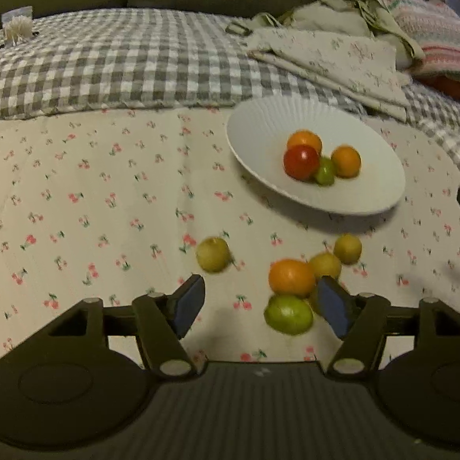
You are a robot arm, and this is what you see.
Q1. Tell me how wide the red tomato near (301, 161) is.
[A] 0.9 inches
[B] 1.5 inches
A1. B

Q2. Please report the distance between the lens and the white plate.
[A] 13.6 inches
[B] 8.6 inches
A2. A

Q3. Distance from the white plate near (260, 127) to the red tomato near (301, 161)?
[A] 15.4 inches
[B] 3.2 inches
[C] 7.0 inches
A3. B

